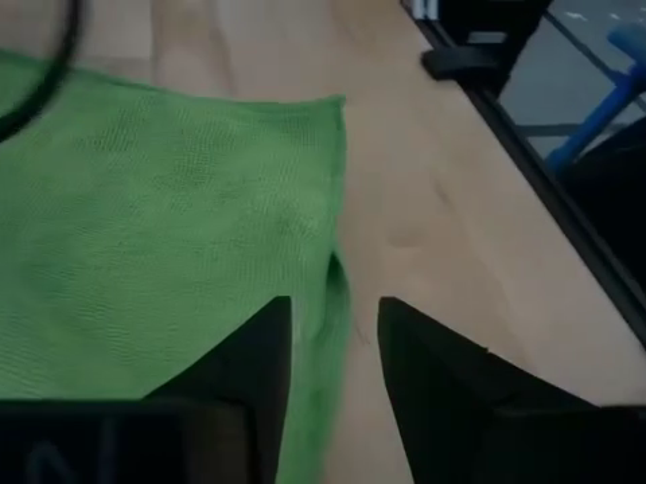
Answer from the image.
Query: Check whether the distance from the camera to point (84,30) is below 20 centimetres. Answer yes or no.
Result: No
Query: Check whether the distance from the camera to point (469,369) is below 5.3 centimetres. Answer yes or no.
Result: No
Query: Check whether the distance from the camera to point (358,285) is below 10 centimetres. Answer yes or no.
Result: No
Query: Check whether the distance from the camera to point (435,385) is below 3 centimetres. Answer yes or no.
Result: No
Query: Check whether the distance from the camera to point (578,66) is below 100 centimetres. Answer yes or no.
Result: No
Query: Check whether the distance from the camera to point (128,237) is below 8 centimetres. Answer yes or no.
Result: No
